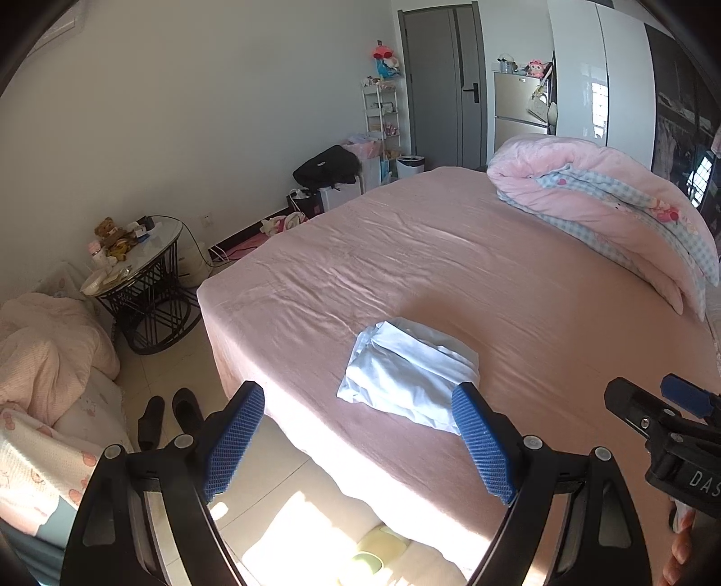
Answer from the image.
1. Along the viewing direction, how far away is point [330, 441]?
38 cm
2. Is point [422, 345] nearer to the point the photo was taken from than point [280, 164]?
yes
3. Could you check if point [289, 135] is closer to the camera than 78 cm?
no
4. distance point [422, 345] and point [543, 307]
31 cm
5. Roughly how far is point [289, 135] from point [280, 164] in the actual scene?
23 cm
6. What's the as-the-crow-flies distance from point [230, 259] to point [330, 441]?
161 cm
7. At what distance from the camera does point [543, 307] appear?
47 cm
